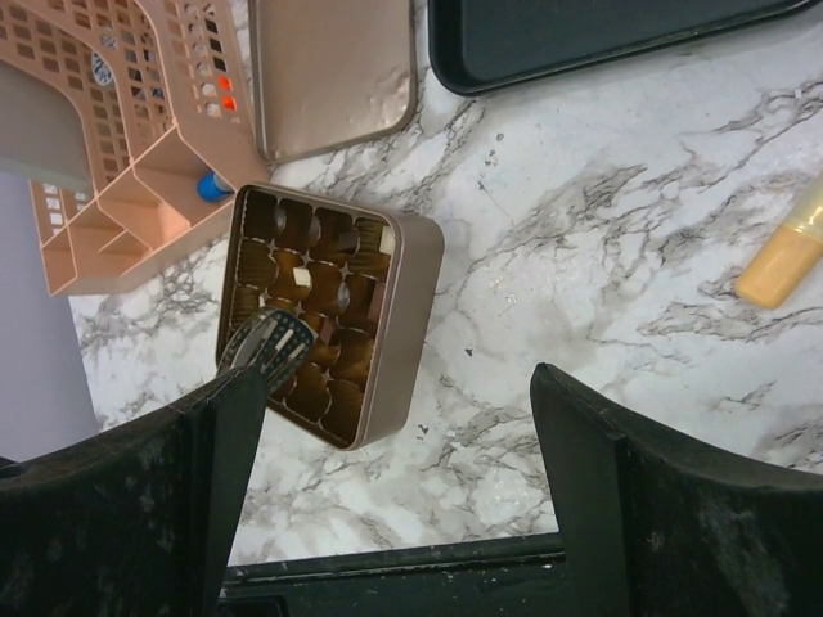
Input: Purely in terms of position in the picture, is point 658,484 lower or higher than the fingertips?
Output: lower
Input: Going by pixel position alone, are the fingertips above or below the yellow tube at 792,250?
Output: below
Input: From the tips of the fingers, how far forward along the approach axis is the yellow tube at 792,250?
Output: 104 mm
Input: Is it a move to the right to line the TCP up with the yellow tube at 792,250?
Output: yes
